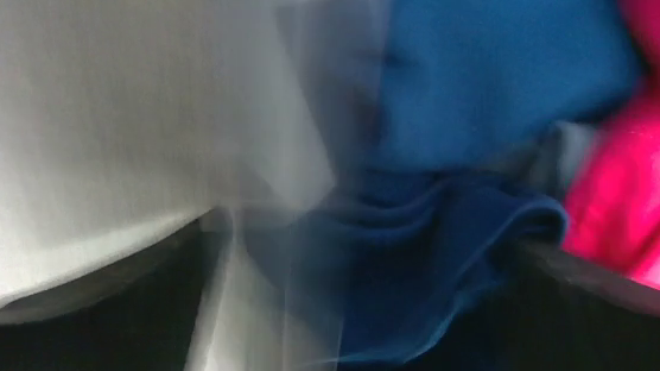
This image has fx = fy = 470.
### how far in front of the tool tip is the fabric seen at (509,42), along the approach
2.1 cm more.

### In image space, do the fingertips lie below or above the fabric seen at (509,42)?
In the picture, the fingertips are below the fabric seen at (509,42).

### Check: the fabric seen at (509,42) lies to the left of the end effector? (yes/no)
no

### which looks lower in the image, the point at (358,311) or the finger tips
The point at (358,311) is lower in the image.

